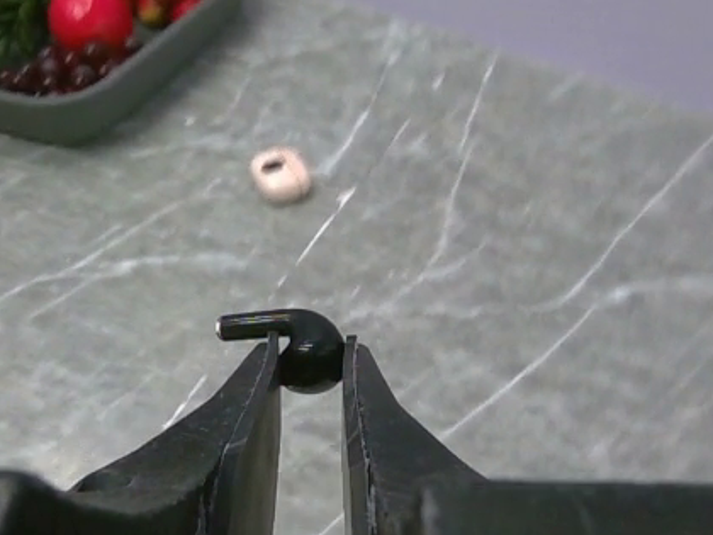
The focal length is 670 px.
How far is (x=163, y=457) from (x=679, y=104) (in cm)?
72.1

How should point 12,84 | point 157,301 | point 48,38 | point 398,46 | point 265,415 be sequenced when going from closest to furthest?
point 265,415, point 157,301, point 12,84, point 48,38, point 398,46

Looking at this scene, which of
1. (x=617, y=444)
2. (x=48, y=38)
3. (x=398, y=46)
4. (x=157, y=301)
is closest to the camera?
(x=617, y=444)

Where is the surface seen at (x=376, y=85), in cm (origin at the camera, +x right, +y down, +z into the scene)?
(1.9, -18.5, 68.2)

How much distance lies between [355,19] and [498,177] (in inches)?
11.40

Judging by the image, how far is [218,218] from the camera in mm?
552

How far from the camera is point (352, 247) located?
539 millimetres

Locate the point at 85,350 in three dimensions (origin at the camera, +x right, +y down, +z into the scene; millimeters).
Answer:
(-191, 59, 463)

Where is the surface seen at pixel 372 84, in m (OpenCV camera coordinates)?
(0.016, -0.187, 0.684)

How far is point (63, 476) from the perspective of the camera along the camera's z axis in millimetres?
404

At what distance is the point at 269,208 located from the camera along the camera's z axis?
1.845ft

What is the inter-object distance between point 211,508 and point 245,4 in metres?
0.789

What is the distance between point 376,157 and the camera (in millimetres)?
612

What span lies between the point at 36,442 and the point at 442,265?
1.038 ft

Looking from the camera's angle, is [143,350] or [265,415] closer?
[265,415]

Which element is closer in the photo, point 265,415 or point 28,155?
point 265,415

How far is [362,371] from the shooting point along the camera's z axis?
0.405ft

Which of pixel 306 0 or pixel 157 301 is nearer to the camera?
pixel 157 301

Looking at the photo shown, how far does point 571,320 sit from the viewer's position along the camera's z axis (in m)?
0.503

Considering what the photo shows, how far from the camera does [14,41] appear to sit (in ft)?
2.096

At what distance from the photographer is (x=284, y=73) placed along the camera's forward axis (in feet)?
2.260

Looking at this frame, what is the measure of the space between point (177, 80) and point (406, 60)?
240mm

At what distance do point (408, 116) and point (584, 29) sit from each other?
0.667 feet
